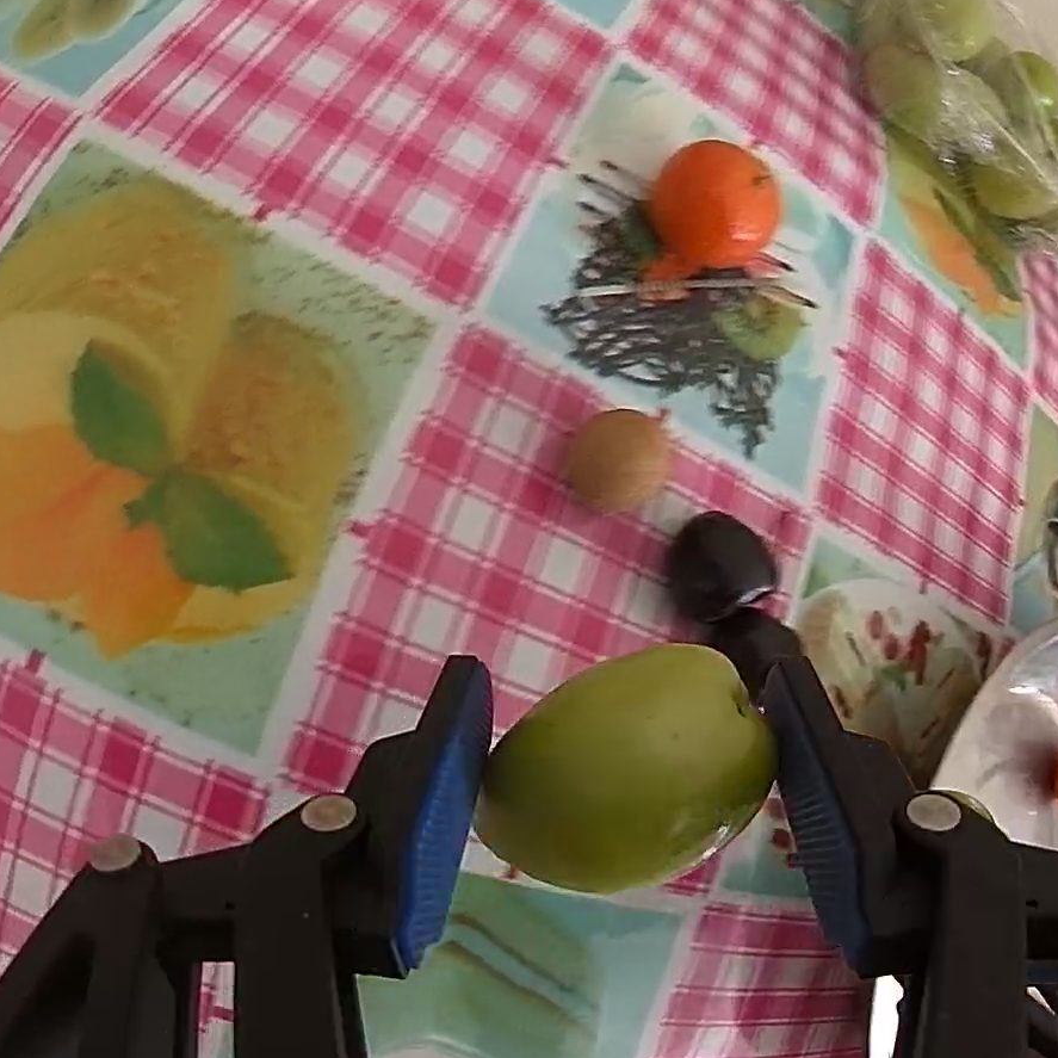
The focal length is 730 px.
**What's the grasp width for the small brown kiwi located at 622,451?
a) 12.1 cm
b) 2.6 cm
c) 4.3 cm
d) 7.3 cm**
b

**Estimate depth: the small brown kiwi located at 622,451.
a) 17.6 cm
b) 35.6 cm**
a

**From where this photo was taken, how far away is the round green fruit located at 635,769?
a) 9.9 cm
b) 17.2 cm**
a

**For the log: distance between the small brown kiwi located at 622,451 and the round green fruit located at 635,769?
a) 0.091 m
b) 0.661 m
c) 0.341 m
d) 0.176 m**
a

